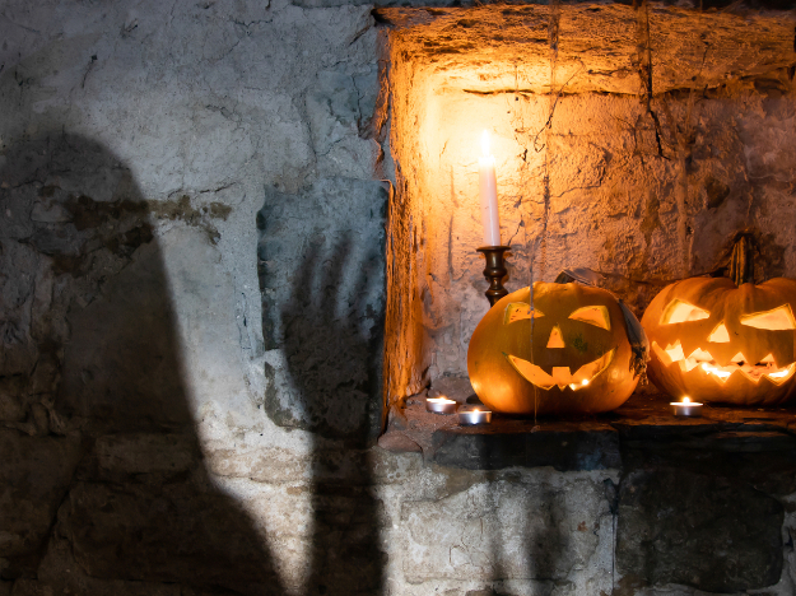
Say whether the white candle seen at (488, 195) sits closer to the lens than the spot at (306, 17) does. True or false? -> False
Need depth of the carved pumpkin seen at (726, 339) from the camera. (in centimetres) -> Its depth is about 117 cm.
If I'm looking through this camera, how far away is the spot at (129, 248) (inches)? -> I'd estimate 43 in.
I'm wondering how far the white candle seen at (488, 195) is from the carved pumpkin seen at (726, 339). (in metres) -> I get 0.39 m.
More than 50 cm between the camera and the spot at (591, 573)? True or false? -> True
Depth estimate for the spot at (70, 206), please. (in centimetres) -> The camera is 109 cm from the spot at (70, 206).
